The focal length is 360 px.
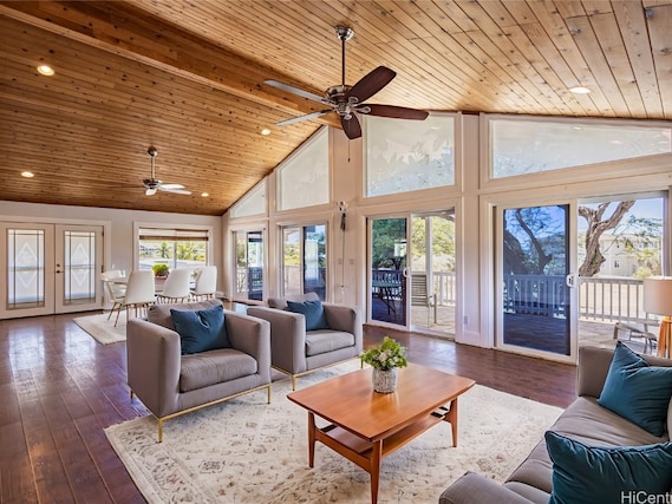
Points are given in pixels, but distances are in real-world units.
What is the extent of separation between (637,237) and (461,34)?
14.8 feet

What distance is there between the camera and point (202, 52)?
14.1 feet

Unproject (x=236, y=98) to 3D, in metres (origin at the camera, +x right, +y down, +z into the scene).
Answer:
(-1.52, -2.35, 5.51)

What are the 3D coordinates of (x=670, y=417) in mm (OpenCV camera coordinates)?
(1567, 775, 1660)

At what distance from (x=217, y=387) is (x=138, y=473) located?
75 centimetres

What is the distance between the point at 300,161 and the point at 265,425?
5873mm

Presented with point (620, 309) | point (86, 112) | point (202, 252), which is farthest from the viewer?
point (202, 252)

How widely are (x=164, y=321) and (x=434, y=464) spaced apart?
94.1 inches

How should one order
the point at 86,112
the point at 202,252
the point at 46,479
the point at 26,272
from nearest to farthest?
the point at 46,479 → the point at 86,112 → the point at 26,272 → the point at 202,252

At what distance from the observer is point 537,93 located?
3.60 m

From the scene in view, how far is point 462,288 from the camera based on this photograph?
5042 mm

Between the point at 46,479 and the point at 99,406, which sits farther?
the point at 99,406

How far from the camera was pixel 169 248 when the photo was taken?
9.48 m

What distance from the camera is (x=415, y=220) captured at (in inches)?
227

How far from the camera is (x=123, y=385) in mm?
3521

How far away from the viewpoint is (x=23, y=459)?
2.28m

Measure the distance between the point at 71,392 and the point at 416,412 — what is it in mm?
3187

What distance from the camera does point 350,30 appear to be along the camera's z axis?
323 centimetres

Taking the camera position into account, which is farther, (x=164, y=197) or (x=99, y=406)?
(x=164, y=197)

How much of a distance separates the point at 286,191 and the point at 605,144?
571 cm

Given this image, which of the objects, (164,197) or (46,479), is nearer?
(46,479)

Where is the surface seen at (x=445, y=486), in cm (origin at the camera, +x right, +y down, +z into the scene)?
(62, 133, 201)

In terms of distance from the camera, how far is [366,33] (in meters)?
3.25
